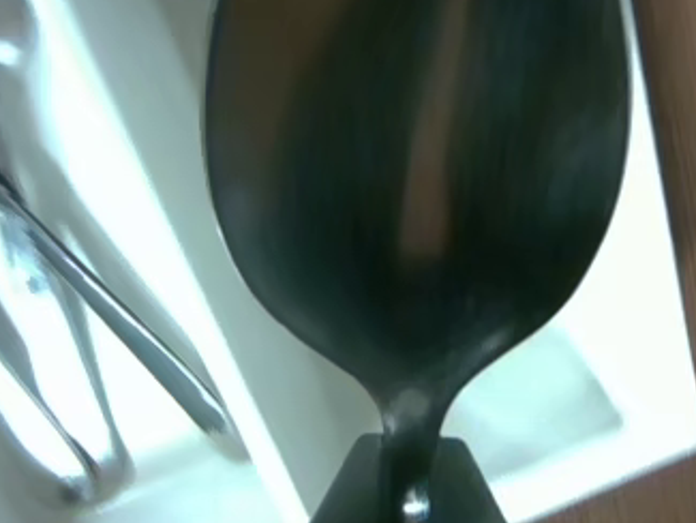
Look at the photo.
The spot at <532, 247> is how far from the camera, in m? Around 0.083 metres.
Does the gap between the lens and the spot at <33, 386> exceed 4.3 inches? Yep.
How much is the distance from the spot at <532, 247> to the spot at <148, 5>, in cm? Around 13.6 centimetres.
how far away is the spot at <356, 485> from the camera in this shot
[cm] Around 7.8 centimetres.
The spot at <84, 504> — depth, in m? Around 0.233 metres.
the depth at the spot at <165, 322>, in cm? Around 21.5 centimetres.
